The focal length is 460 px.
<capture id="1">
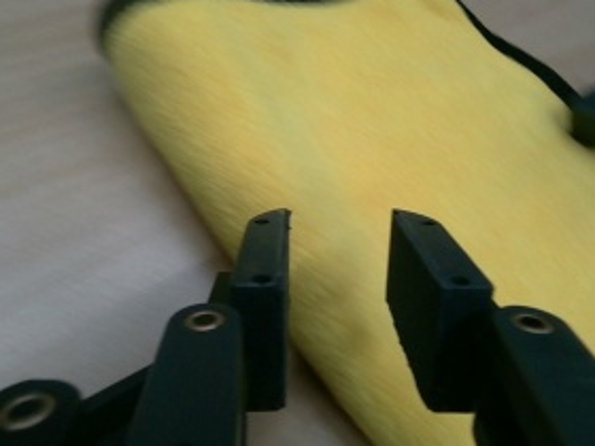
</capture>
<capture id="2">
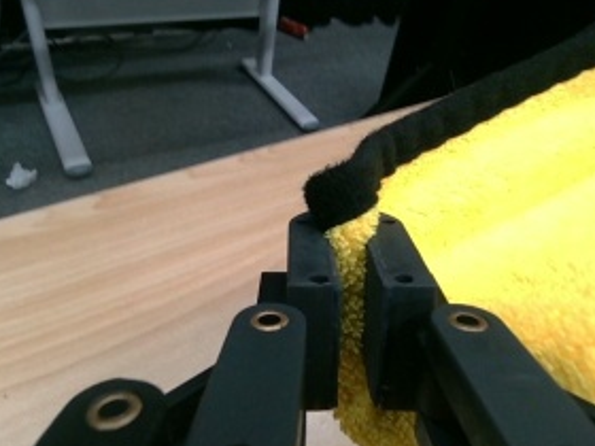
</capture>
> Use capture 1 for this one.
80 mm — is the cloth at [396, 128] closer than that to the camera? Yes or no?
No.
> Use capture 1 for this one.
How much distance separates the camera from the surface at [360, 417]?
The distance between the lens and the surface at [360, 417] is 112 mm.
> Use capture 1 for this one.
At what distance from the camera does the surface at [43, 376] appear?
The surface at [43, 376] is at a depth of 107 mm.
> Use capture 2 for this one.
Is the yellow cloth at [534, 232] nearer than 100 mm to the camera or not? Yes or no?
No.
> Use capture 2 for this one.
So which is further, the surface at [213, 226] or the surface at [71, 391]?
Of the two, the surface at [213, 226] and the surface at [71, 391], the farther is the surface at [213, 226].
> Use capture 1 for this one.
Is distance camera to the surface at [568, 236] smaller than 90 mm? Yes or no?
No.
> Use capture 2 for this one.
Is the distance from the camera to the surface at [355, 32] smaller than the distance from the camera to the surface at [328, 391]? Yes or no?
No.
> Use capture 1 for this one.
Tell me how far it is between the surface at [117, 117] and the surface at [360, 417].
Taking depth into account, the surface at [117, 117] and the surface at [360, 417] are 120 mm apart.
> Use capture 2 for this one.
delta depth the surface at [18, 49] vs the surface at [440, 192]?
Along the optical axis, the surface at [18, 49] is offset behind the surface at [440, 192] by 1440 mm.
